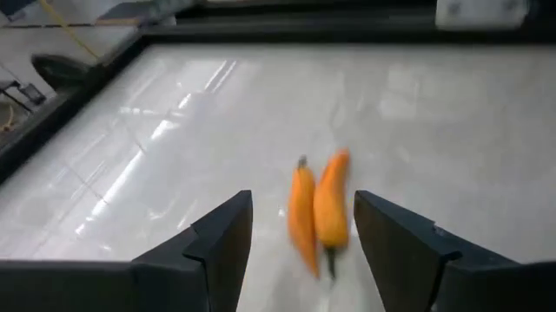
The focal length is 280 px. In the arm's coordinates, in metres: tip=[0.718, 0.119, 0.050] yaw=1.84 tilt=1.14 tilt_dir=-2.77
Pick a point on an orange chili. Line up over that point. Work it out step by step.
Orange chili: pixel (317, 212)
Where the gripper would land: (313, 235)
Error right in the picture ≈ 0.003 m
Error up in the picture ≈ 0.010 m
Picture right, in the arm's axes = (cos(yaw), sin(yaw)) = (cos(1.84), sin(1.84)) = (-0.266, 0.964)
Picture up, in the arm's axes = (-sin(yaw), cos(yaw)) = (-0.964, -0.266)
Move = error right · picture right + error up · picture up = 0.003 · (-0.266, 0.964) + 0.010 · (-0.964, -0.266) = (-0.010, 0.000) m
Goal = tip + move = (0.718, 0.119) + (-0.010, 0.000) = (0.708, 0.119) m
Length of the move = √((-0.010)² + 0.000²) = 0.010 m
Lined up before the move (within 0.02 m)? 0.010 < 0.02, so yes
